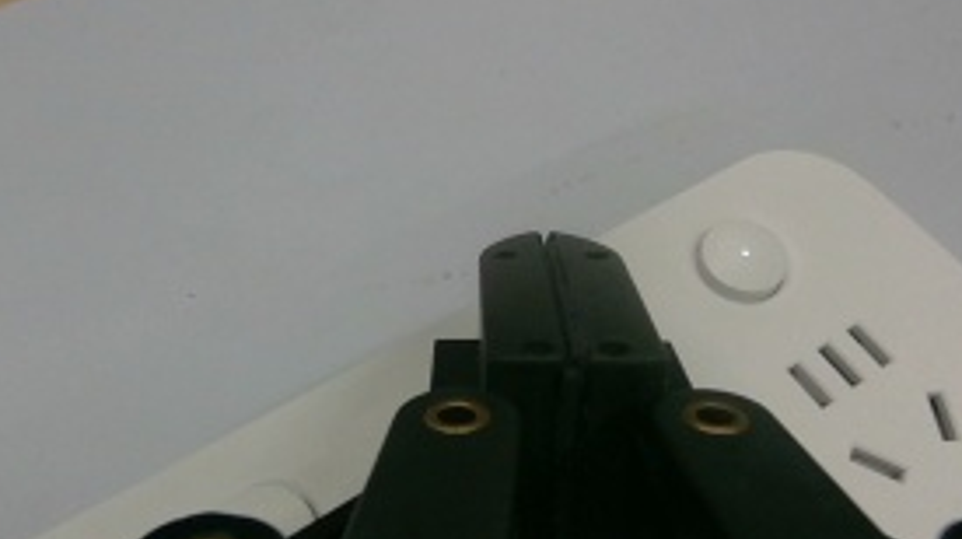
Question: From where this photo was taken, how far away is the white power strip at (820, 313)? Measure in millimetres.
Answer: 122 millimetres

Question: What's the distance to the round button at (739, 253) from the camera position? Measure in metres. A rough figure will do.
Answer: 0.13 metres

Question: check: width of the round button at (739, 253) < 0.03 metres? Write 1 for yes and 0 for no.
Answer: 1

